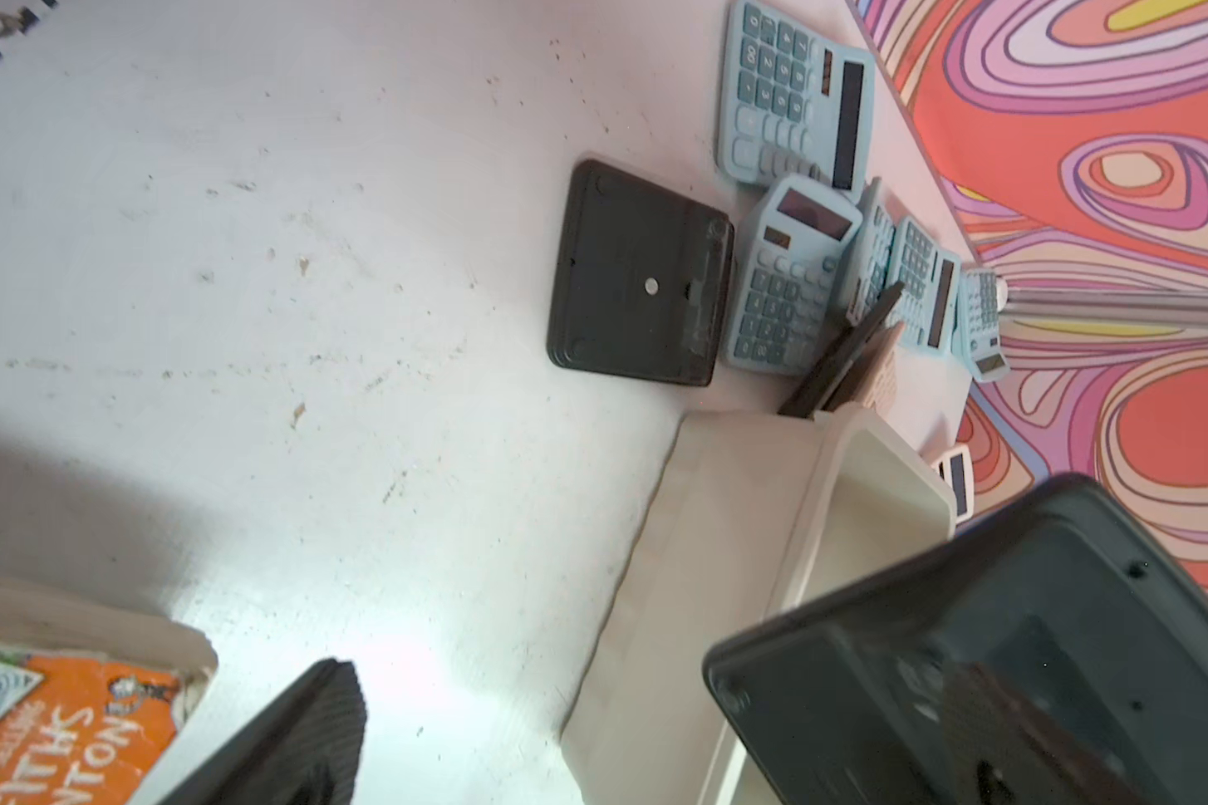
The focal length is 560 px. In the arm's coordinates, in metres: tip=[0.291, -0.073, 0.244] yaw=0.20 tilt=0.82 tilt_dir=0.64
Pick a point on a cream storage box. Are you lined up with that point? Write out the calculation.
Cream storage box: at (724, 512)
Where the gripper would land if lowered straight down: (329, 441)
Gap right in the picture ≈ 0.191 m
Gap up in the picture ≈ -0.063 m
Picture right, in the arm's axes = (cos(yaw), sin(yaw)) = (cos(0.20), sin(0.20)) = (0.980, 0.199)
Picture up, in the arm's axes = (-sin(yaw), cos(yaw)) = (-0.199, 0.980)
Move = gap right × picture right + gap up × picture up = 0.191 × (0.980, 0.199) + (-0.063) × (-0.199, 0.980) = (0.200, -0.024) m
Target = tip + move = (0.291, -0.073) + (0.200, -0.024) = (0.491, -0.097) m
Distance to move = √(0.200² + (-0.024)²) = 0.201 m
Lined up (within 0.02 m)? 0.201 ≥ 0.02, so no
